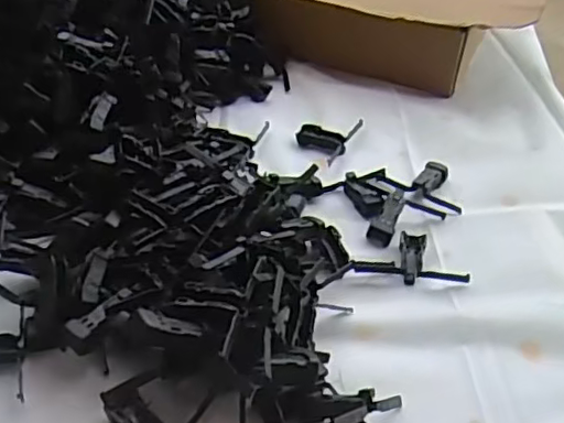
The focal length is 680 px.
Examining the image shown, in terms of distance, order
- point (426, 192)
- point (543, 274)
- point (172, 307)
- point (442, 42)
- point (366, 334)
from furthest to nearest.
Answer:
point (442, 42), point (426, 192), point (543, 274), point (366, 334), point (172, 307)

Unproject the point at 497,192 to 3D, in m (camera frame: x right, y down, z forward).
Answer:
(0.191, -0.017, 0.597)

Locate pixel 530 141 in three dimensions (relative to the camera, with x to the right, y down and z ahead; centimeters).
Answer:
(24.0, -6.7, 64.8)

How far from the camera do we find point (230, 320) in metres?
0.382

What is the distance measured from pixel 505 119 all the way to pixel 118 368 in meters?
0.459

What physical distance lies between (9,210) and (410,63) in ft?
1.410

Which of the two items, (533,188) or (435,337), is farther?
(533,188)

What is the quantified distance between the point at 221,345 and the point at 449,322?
0.599 ft

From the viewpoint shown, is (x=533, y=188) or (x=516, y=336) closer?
(x=516, y=336)

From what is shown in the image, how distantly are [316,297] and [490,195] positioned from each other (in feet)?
0.684

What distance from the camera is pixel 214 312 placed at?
391 mm

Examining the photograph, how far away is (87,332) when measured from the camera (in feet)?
1.364

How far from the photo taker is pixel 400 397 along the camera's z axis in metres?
0.420

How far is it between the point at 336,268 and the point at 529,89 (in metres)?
0.362

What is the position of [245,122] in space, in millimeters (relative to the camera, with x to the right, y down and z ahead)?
(-36, -87, 667)

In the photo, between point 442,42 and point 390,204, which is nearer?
point 390,204

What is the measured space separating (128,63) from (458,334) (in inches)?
13.88

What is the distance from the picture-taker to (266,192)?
47.1 cm

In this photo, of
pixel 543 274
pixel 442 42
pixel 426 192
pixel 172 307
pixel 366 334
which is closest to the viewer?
pixel 172 307

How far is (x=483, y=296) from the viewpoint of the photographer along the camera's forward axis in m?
0.491

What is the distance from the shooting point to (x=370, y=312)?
1.560 feet

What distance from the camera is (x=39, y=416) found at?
15.77 inches

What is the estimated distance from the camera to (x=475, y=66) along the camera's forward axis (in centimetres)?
79.4
